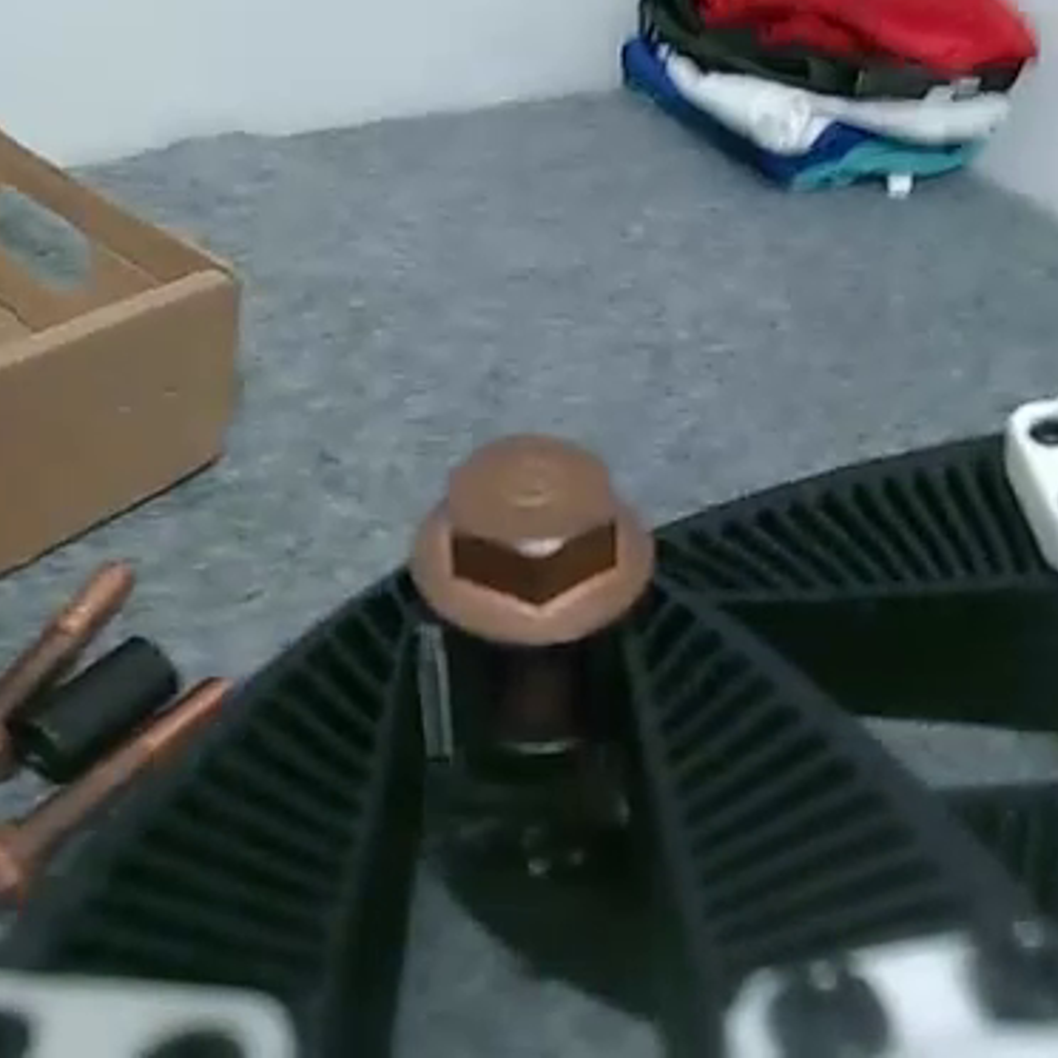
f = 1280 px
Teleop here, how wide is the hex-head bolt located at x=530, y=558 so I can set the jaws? about 19 millimetres
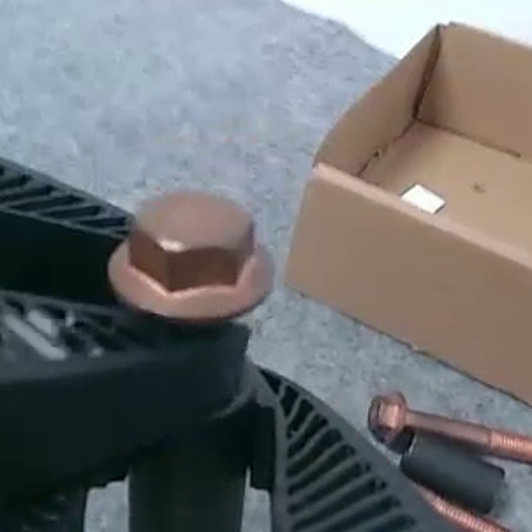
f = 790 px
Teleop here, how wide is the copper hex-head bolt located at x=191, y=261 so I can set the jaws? about 22 millimetres
